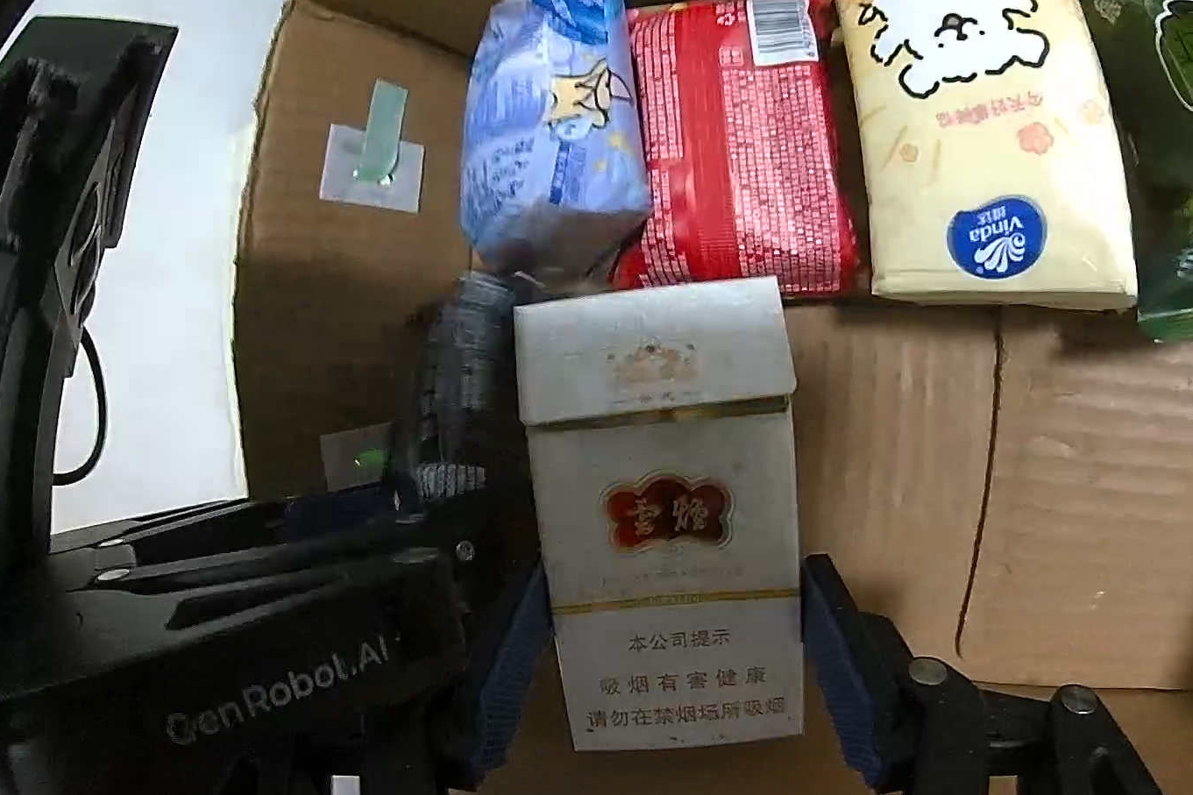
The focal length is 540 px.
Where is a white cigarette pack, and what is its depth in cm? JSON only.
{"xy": [668, 507], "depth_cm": 11.2}
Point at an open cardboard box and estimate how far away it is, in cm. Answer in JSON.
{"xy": [1115, 498], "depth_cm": 11.6}
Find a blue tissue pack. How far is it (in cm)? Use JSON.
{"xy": [550, 121], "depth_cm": 12.1}
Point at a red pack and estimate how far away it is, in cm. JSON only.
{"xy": [738, 147], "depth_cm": 12.3}
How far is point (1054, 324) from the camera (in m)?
0.120
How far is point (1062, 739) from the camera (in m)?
0.052
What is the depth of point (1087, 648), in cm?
12.2
